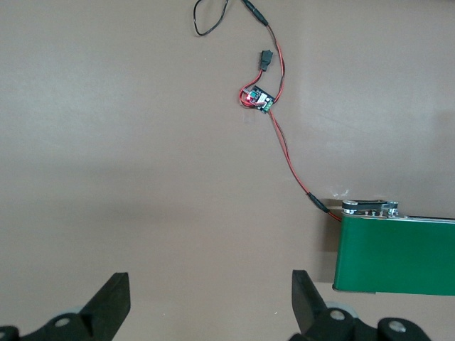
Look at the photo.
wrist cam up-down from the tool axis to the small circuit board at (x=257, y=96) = up: 18.1 cm
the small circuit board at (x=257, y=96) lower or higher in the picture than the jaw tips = higher
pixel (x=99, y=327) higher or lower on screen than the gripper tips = lower
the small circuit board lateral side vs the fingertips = right
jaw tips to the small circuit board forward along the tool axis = 39.6 cm
